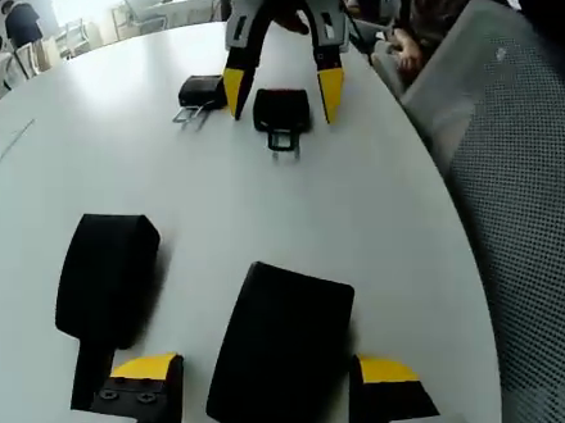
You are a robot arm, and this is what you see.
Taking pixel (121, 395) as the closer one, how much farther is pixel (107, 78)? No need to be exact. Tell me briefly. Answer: It's 296 millimeters deeper.
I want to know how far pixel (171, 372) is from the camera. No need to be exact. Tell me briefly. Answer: I'd estimate 81 millimeters.
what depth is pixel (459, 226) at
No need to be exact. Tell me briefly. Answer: About 177 millimeters.
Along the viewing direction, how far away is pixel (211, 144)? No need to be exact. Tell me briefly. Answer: That's 221 millimeters.
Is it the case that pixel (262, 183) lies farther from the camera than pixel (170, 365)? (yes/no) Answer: yes
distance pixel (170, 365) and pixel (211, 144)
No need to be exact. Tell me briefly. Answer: They're about 180 millimeters apart.
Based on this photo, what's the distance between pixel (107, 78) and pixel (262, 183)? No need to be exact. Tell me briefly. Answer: That's roughly 392 millimeters.
